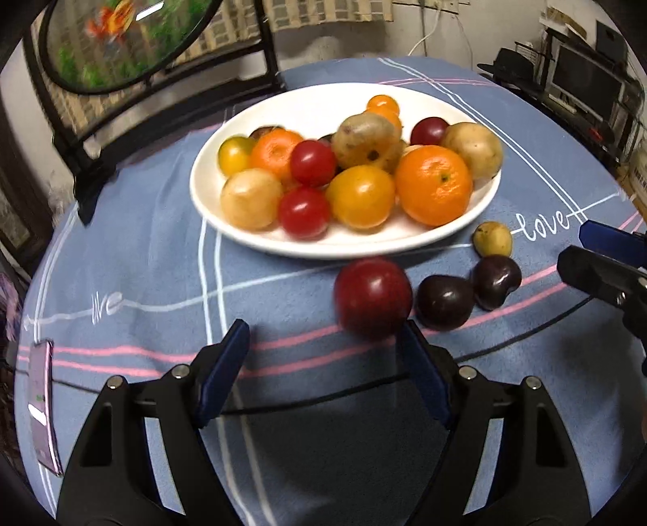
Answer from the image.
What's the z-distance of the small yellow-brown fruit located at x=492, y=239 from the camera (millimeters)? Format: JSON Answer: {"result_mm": 124}
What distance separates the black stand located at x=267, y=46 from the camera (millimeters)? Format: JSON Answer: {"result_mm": 231}
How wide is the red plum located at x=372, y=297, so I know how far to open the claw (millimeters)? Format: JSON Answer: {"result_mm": 35}
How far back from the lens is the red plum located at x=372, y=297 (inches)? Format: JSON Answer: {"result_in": 3.9}
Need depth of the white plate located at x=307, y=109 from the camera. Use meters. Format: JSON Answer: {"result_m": 0.247}
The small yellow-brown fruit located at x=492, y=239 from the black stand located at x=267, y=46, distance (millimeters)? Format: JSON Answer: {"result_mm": 332}
